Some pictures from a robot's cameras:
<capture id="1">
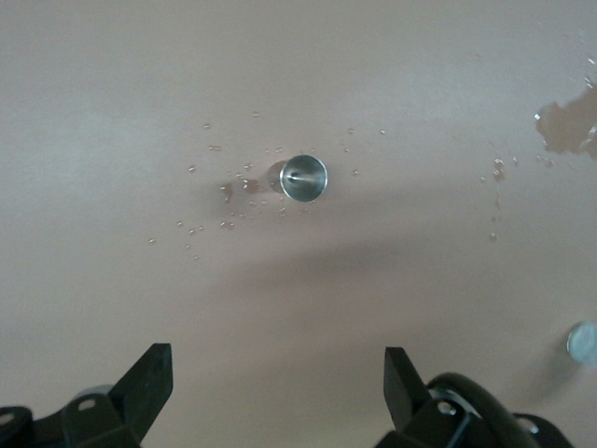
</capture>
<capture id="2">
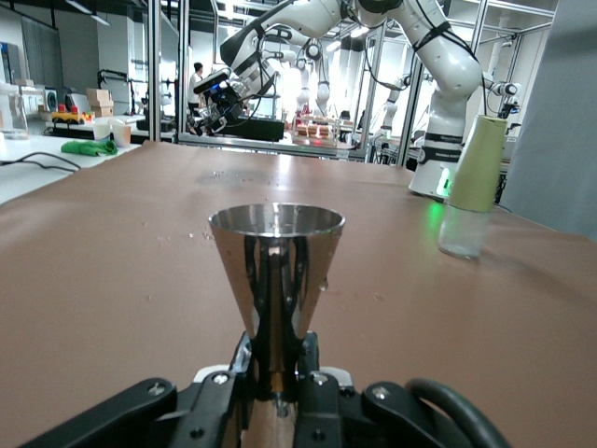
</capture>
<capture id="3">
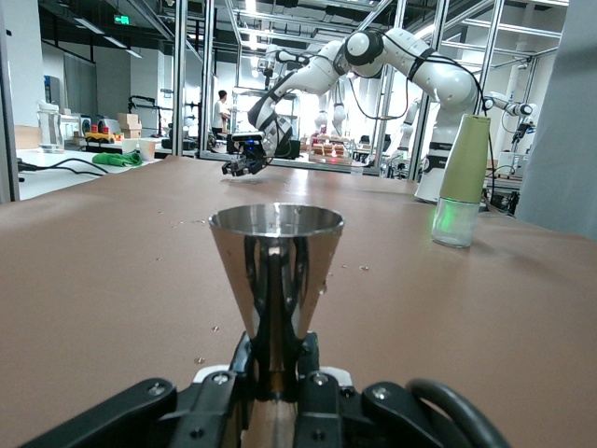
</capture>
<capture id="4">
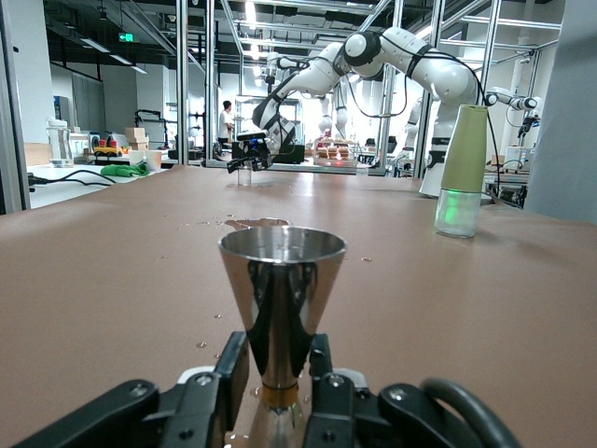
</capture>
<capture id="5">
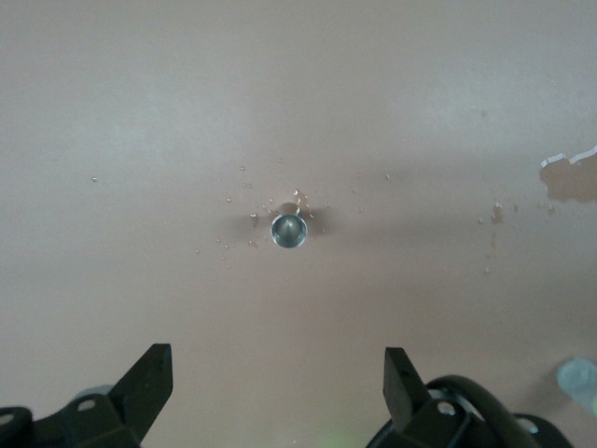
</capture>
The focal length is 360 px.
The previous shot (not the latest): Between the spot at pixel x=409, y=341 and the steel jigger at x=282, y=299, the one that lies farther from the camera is the spot at pixel x=409, y=341.
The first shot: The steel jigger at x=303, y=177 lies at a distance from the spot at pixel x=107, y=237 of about 0.25 metres.
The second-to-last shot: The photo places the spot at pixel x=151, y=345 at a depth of 0.27 metres.
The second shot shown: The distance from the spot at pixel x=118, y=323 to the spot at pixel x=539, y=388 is 0.39 metres.
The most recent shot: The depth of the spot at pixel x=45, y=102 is 0.54 metres.
